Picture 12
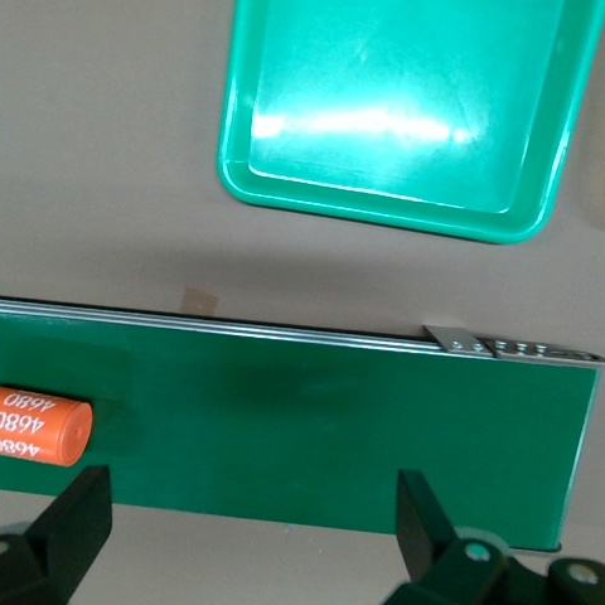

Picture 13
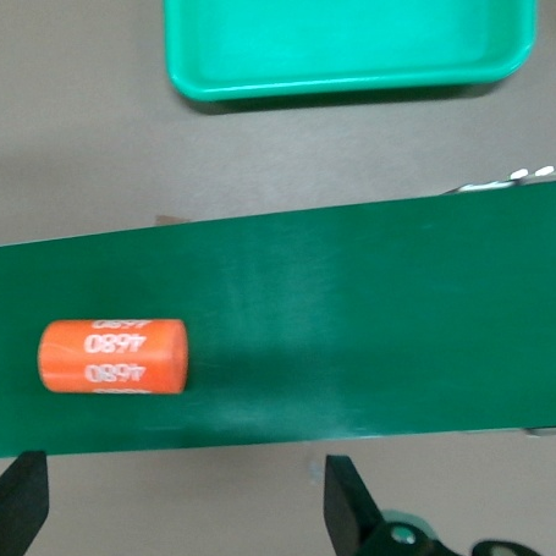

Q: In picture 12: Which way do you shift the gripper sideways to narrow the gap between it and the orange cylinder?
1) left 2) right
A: 1)
